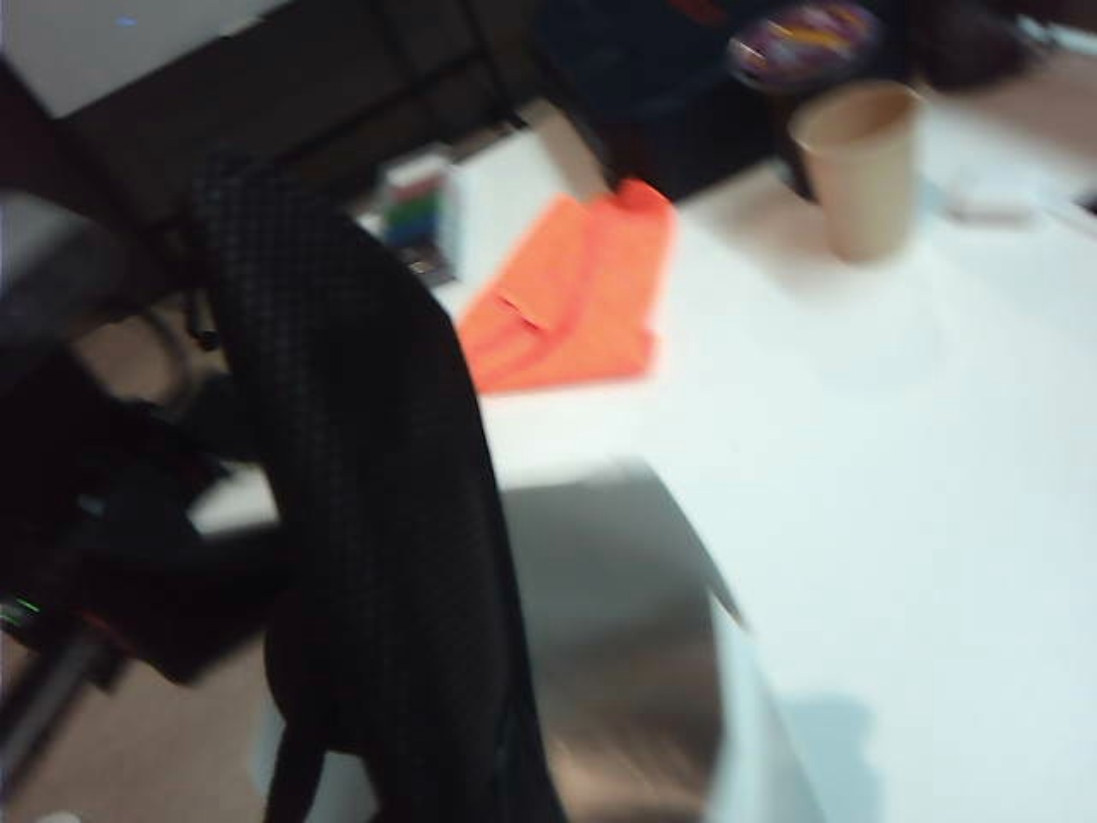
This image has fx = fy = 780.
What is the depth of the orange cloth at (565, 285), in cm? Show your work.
True size ≈ 15.6 cm
Opposite edges: (478, 296), (660, 274)
Size in pixels = √((660 - 478)² + (296 - 274)²) = 183 px
Distance from the camera = focal length × true size / size in pixels = 780 × 15.6 / 183 = 66.5 cm
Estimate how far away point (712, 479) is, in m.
0.465
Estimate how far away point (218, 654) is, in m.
0.236
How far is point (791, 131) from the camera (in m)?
0.564
